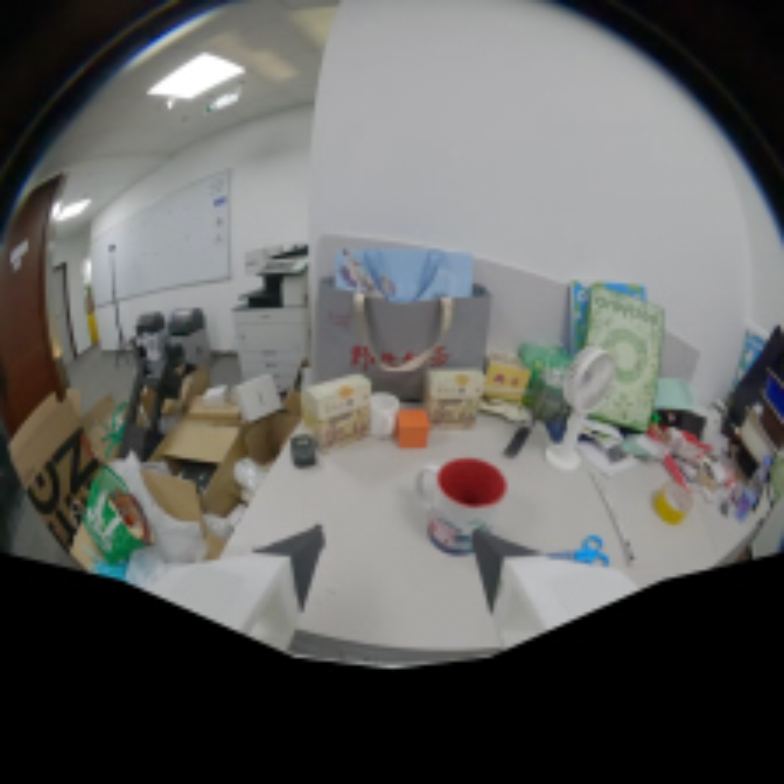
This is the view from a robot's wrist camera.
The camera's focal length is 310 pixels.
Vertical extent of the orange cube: 5.1 centimetres
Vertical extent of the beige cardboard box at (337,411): 11.2 centimetres
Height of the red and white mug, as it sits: 9.2 centimetres
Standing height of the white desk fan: 20.6 centimetres
